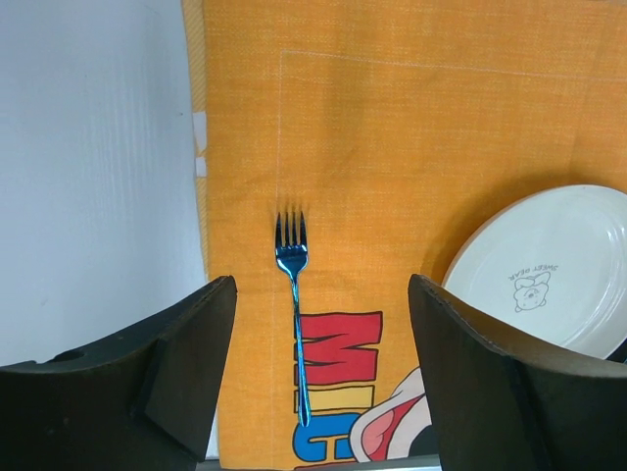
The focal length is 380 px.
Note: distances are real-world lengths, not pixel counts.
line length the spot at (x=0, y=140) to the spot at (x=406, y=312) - 310mm
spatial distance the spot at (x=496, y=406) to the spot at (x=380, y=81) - 225mm
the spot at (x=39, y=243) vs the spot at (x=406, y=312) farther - the spot at (x=406, y=312)
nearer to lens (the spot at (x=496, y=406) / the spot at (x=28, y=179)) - the spot at (x=496, y=406)
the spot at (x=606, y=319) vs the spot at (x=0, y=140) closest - the spot at (x=0, y=140)
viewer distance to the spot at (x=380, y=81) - 253mm
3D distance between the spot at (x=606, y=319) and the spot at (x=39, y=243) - 472mm
